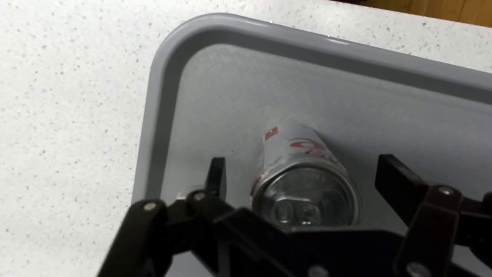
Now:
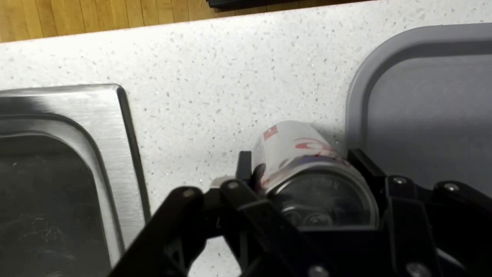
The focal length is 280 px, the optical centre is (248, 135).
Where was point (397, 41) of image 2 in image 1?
[203, 21]
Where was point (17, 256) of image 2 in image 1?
out of view
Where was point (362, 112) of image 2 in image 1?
[165, 81]
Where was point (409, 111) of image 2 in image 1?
[217, 94]
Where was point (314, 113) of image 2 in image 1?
[134, 73]
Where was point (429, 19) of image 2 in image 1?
[248, 11]
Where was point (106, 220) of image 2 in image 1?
out of view
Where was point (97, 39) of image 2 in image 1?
out of view
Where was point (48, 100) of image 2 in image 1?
out of view
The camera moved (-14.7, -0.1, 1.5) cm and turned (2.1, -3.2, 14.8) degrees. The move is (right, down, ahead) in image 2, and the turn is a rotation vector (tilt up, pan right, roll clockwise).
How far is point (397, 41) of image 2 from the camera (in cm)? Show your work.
Same point in image 1: (203, 21)
Lens distortion: small
With the camera's turn undone = (203, 21) rotated by (-2.1, 3.2, -14.8) degrees = (194, 47)
Disparity in x = 194 - 397 = -203 px
Pixels from centre = 194 - 248 = -54 px
Depth = (focal length * move right - pixels from centre * move ahead) / disparity = (280 * (-14.7) - (-54) * 1.5) / (-203) = (-4116 - (-81)) / (-203) = -4035 / (-203) = 19.9 cm
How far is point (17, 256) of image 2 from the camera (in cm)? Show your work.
Same point in image 1: out of view, so can't triangulate
Depth by eye: about 43.2 cm
